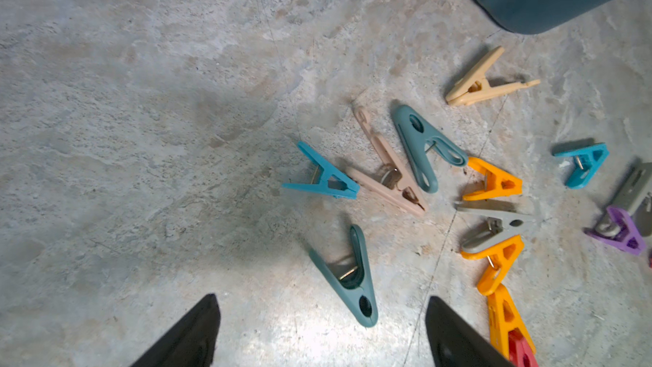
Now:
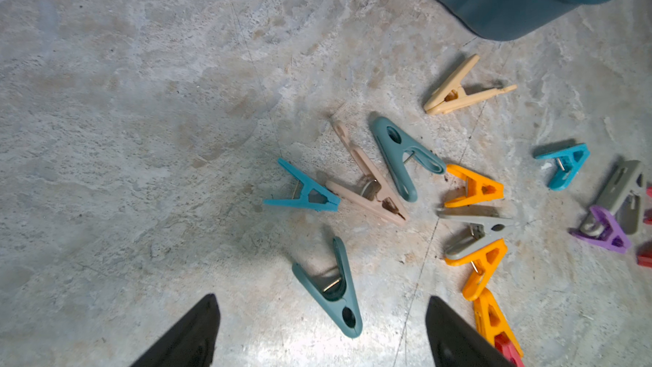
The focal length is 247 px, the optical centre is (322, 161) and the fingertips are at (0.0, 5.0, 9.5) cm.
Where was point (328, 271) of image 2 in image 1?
[344, 259]
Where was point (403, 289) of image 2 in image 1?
[419, 281]
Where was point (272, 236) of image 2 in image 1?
[289, 221]
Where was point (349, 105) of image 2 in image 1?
[371, 91]
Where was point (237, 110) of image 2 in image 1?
[257, 91]
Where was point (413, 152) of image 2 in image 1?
[434, 143]
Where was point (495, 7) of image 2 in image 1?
out of view
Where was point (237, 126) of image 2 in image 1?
[257, 107]
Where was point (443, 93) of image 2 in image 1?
[466, 84]
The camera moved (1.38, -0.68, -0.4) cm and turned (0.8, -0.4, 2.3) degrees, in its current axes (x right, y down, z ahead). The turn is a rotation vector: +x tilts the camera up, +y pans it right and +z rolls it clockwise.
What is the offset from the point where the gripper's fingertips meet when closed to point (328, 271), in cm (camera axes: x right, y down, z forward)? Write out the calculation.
Match in image 1: (344, 259)
Lens distortion: small
With the camera's turn undone = (344, 259) rotated by (-0.8, 0.4, -2.3) degrees = (350, 262)
Disparity in x = 350 - 328 = 22 px
Pixels from centre = 350 - 322 = 28 px
Depth = (focal length * move right - pixels from centre * move ahead) / disparity = (247 * 1.38 - 28 * (-0.4)) / 22 = (340.86 - (-11.2)) / 22 = 352.06 / 22 = 16.0 cm
Right of the camera ~ 0.4 cm
Down from the camera ~ 6.6 cm
From the fingertips = (right, down, depth) - fingertips = (0.4, 6.6, 16.0) - (0.0, 5.0, 9.5) = (0.4, 1.6, 6.5) cm
Between the fingers? no
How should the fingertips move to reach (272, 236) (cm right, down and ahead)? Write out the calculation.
Match in image 1: (289, 221)
Lens distortion: small
With the camera's turn undone = (289, 221) rotated by (-0.8, 0.4, -2.3) degrees = (293, 226)
Disparity in x = 293 - 272 = 21 px
Pixels from centre = 293 - 322 = -29 px
Depth = (focal length * move right - pixels from centre * move ahead) / disparity = (247 * 1.38 - (-29) * (-0.4)) / 21 = (340.86 - 11.6) / 21 = 329.26 / 21 = 15.7 cm
Right of the camera ~ -3.2 cm
Down from the camera ~ 4.5 cm
From the fingertips = (right, down, depth) - fingertips = (-3.2, 4.5, 15.7) - (0.0, 5.0, 9.5) = (-3.2, -0.5, 6.2) cm
Between the fingers? no
